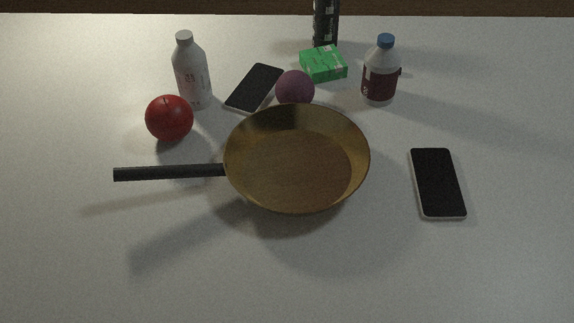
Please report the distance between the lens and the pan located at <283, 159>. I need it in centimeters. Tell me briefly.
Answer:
I'd estimate 83.5 centimeters.
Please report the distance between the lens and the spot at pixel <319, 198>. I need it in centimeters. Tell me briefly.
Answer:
I'd estimate 77.9 centimeters.
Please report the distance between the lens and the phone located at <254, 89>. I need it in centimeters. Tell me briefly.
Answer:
I'd estimate 94.9 centimeters.
